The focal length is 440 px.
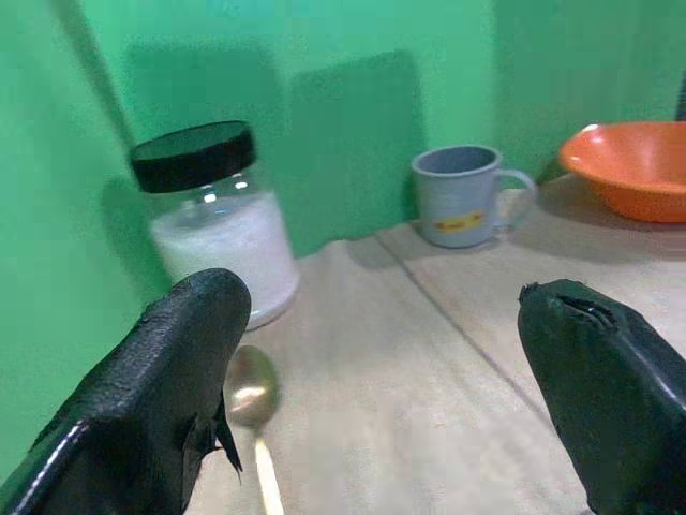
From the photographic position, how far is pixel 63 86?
1.017 ft

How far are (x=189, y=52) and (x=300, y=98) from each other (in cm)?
10.2

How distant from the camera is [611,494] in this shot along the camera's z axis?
71 mm

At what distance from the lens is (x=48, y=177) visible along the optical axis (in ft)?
0.892

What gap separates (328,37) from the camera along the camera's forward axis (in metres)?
0.389

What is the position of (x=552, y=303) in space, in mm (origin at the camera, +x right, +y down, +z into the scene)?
(41, 9, 85)

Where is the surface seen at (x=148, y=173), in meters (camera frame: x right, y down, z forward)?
(-0.139, -0.059, 0.304)

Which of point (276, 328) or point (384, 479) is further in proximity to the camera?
point (276, 328)

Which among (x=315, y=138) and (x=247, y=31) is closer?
(x=247, y=31)

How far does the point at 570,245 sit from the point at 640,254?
5.4cm

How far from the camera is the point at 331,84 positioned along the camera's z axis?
1.339 ft

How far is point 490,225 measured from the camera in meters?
0.415

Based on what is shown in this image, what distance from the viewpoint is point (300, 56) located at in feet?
1.279

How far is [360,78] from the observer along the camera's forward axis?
1.353ft

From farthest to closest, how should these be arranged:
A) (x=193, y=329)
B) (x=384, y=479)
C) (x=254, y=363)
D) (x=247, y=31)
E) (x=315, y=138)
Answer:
(x=315, y=138) > (x=247, y=31) > (x=254, y=363) > (x=384, y=479) > (x=193, y=329)

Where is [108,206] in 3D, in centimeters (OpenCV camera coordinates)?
(-18.2, -3.9, 33.3)

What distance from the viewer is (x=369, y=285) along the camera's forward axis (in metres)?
0.403

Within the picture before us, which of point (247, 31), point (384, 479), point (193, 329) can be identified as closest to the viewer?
point (193, 329)

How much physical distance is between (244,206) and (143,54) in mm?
152

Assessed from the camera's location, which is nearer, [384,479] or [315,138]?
[384,479]

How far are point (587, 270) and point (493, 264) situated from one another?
0.076 m

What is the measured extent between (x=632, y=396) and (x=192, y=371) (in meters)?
0.069

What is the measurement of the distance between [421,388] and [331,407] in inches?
2.42
